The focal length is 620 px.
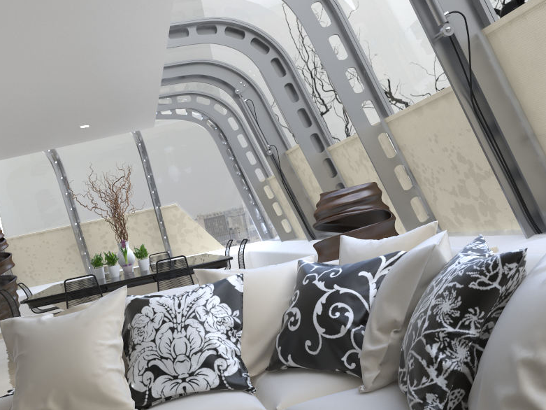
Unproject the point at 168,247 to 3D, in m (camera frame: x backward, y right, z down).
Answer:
(-11.60, -1.97, 0.80)

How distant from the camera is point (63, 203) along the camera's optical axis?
11.3m

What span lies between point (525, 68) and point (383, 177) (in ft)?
6.12

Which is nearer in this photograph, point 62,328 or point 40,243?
point 62,328

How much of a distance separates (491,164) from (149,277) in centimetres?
457

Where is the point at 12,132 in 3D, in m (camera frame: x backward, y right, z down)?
(-8.09, -3.44, -0.96)

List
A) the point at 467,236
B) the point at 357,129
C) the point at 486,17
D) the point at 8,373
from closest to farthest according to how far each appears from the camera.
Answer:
1. the point at 486,17
2. the point at 467,236
3. the point at 357,129
4. the point at 8,373

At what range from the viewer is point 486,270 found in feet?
5.39

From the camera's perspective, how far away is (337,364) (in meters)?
2.35

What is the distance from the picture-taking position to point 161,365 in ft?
8.12

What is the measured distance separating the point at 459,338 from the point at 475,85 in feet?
7.61

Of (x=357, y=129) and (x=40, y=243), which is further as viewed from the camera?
(x=40, y=243)

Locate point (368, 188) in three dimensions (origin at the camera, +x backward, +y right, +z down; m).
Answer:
(-4.22, 0.64, -0.11)

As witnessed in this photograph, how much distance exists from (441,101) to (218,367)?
261cm

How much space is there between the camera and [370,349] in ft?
6.91

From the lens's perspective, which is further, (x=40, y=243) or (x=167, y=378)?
(x=40, y=243)

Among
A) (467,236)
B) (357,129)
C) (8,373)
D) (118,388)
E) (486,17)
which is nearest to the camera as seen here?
(118,388)

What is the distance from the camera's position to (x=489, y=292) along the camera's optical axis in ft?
5.35

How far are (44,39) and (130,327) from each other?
324 centimetres

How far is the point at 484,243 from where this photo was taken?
6.71 ft

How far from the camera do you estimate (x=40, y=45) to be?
5.12 meters

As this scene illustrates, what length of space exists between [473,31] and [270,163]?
4.71 meters

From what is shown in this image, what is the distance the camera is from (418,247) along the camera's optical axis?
228cm
